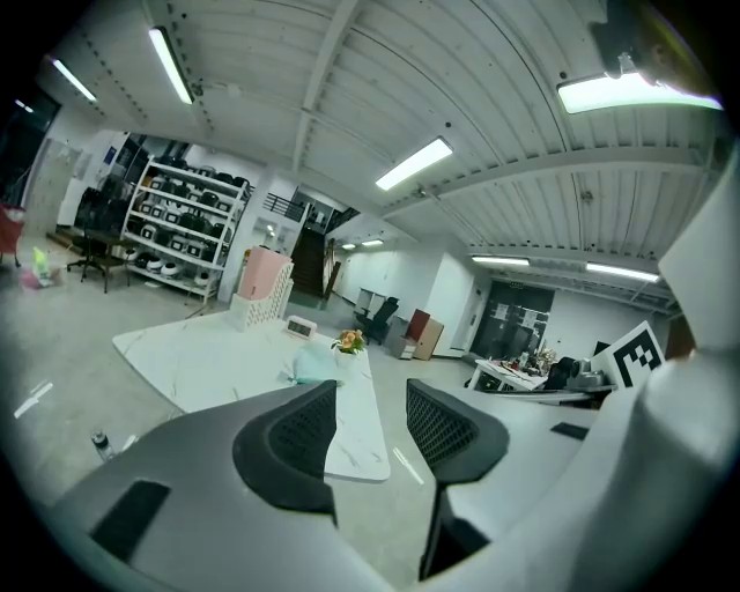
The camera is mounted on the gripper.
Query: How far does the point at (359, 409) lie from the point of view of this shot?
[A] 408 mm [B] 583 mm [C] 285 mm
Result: [A]
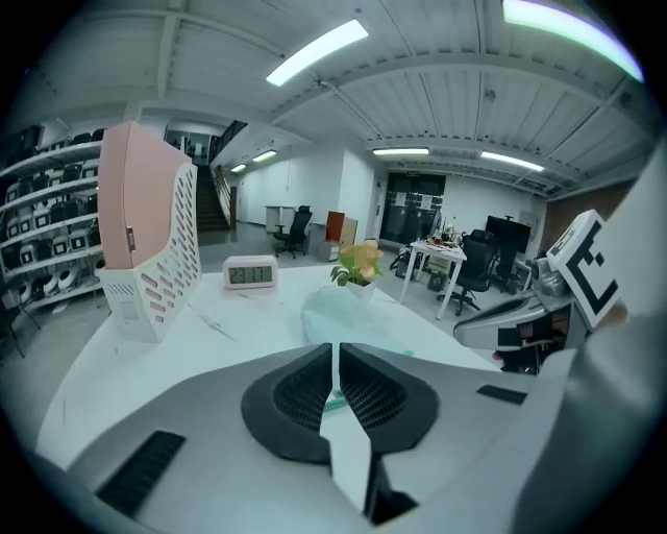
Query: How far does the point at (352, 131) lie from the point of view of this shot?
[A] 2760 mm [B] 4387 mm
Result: [A]
